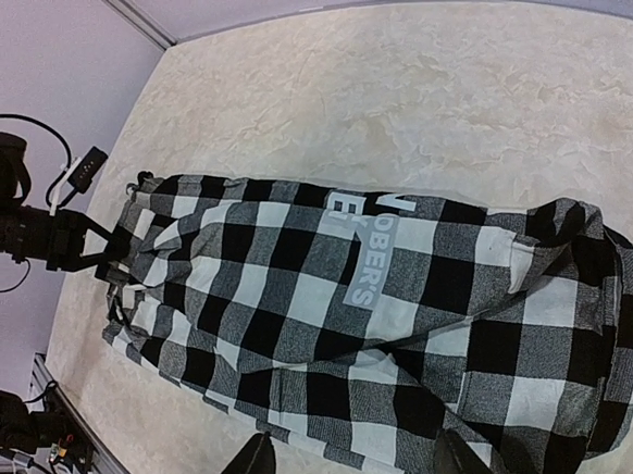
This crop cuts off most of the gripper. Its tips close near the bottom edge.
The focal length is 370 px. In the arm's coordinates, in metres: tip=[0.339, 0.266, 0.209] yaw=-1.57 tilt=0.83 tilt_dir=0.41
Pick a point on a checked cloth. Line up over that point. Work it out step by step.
Checked cloth: pixel (361, 321)
Spot straight below the gripper: (455, 398)
Error right in the picture ≈ -0.062 m
Error up in the picture ≈ 0.062 m
Picture right, in the arm's axes = (cos(yaw), sin(yaw)) = (cos(-1.57), sin(-1.57)) = (0.001, -1.000)
Picture up, in the arm's axes = (-sin(yaw), cos(yaw)) = (1.000, 0.001)
Move = error right × picture right + error up × picture up = -0.062 × (0.001, -1.000) + 0.062 × (1.000, 0.001) = (0.062, 0.062) m
New position = tip + move = (0.339, 0.266) + (0.062, 0.062) = (0.401, 0.328) m
Length of the move = √(0.062² + 0.062²) = 0.088 m
Lined up to begin with (within 0.02 m)? 0.088 ≥ 0.02, so no
